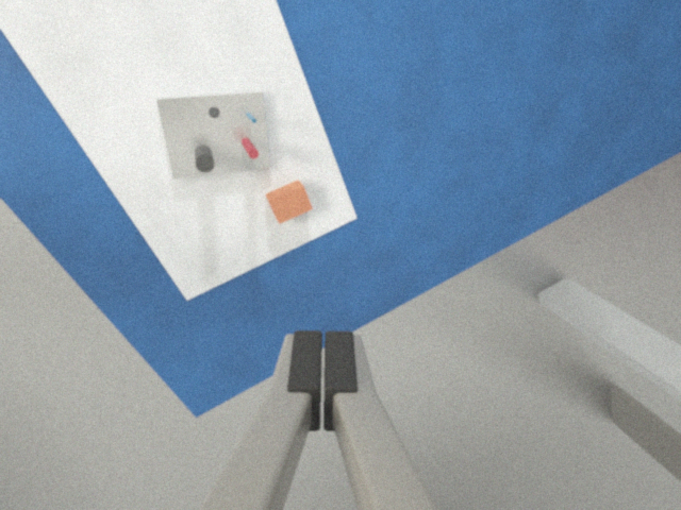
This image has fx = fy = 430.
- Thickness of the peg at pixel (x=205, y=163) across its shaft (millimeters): 17 mm
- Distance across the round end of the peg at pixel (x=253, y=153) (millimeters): 9 mm
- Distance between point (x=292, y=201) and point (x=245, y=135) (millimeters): 81 mm
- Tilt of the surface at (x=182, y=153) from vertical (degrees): 90 deg
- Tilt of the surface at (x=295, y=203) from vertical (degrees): 90 deg
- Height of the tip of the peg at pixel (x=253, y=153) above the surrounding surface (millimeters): 58 mm
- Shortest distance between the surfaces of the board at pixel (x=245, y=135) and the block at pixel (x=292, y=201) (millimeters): 27 mm
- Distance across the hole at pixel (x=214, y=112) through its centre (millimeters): 11 mm
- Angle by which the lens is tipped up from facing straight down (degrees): 31 deg
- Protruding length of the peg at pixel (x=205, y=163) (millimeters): 45 mm
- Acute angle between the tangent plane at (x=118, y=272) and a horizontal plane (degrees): 0 deg
